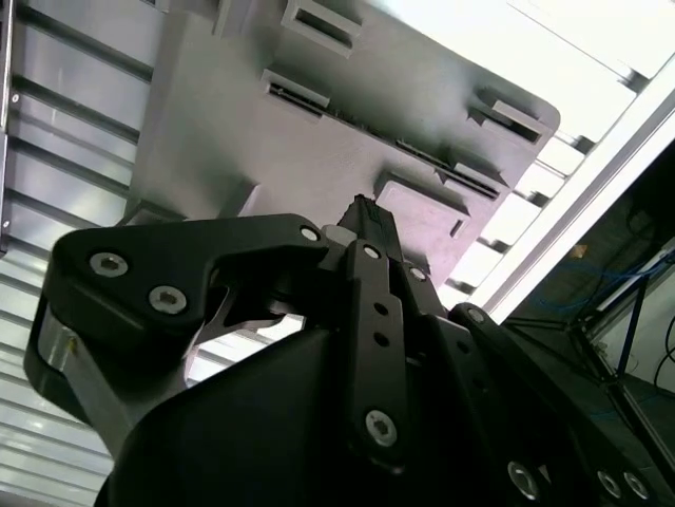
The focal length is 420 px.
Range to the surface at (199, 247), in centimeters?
9.1

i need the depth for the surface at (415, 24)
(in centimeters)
21.4

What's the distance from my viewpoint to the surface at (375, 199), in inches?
9.9

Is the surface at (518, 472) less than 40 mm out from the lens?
No

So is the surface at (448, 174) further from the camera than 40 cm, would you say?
No

